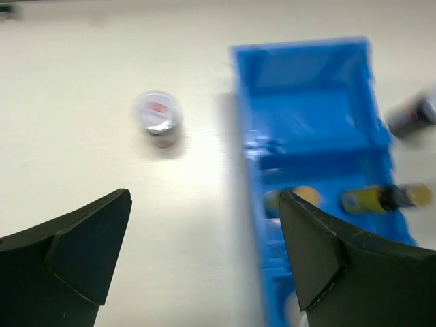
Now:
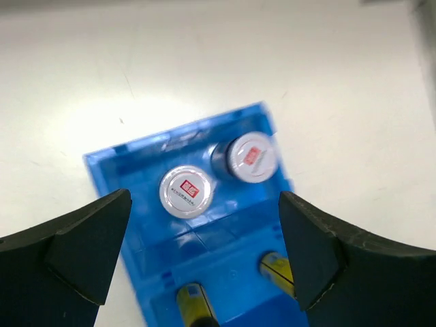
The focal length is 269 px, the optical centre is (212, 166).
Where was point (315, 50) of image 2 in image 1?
[401, 31]
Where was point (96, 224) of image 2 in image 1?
on the gripper
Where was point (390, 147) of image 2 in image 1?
out of view
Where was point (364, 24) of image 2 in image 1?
out of view
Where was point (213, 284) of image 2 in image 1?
hidden
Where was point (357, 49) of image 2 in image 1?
out of view
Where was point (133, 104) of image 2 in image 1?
hidden
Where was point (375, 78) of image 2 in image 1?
out of view
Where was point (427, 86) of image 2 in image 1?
out of view
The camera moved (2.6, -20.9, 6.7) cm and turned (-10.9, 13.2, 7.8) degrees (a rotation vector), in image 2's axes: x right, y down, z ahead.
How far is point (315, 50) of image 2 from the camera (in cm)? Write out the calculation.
Match in image 1: (401, 31)
Lens distortion: small
Without the rotation = (401, 31) rotated by (10.9, -13.2, -7.8) degrees = (314, -40)
Parallax in y = -40 - 50 = -90 px
Pixels from centre = -40 - 166 = -206 px
Depth = (focal length * move down - pixels from centre * move ahead) / parallax = (269 * (-20.9) - (-206) * 6.7) / (-90) = (-5622.1 - (-1380.2)) / (-90) = -4241.9 / (-90) = 47.1 cm
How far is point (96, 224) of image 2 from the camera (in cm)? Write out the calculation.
Match in image 1: it moves with the camera, so can't triangulate
Depth ≈ 10.8 cm
